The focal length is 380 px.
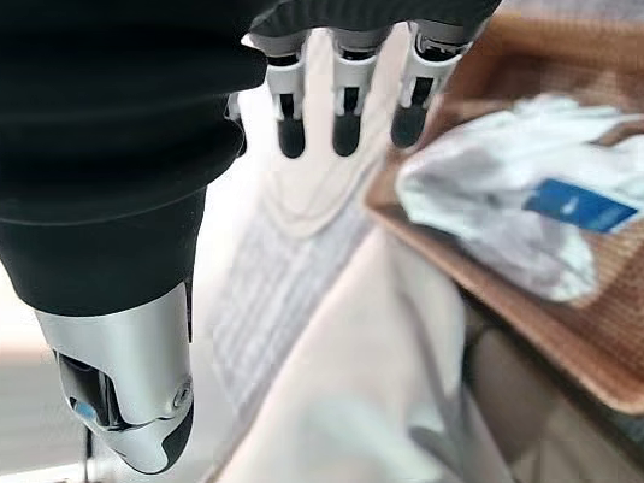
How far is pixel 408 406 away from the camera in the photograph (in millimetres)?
342

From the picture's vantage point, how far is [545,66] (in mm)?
505

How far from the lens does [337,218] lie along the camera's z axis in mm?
912

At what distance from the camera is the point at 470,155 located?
462 mm

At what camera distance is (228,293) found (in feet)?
4.111

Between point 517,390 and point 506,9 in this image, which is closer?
point 517,390

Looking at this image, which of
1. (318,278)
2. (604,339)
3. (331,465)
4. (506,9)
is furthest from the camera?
(318,278)

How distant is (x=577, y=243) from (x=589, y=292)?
0.053 m

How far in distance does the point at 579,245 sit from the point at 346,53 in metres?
0.397

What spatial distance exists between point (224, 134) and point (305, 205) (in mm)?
957

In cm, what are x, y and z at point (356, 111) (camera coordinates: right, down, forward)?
(1.4, -5.5, 16.1)

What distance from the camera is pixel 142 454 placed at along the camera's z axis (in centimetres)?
7.3

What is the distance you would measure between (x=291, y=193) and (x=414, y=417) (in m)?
0.808

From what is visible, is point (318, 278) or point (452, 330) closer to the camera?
point (452, 330)

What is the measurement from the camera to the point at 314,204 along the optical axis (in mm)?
986

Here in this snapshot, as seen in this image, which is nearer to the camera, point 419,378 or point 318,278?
point 419,378

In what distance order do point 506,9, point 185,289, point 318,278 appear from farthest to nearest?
1. point 318,278
2. point 506,9
3. point 185,289

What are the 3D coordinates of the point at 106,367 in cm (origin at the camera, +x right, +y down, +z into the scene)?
(-3.6, 2.1, 6.1)

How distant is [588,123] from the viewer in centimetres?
43.4

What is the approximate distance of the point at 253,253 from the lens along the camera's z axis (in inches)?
46.05

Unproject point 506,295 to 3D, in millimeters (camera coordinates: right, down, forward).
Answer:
(200, 59, 431)

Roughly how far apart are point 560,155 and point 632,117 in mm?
92

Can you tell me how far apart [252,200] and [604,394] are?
105.4 cm
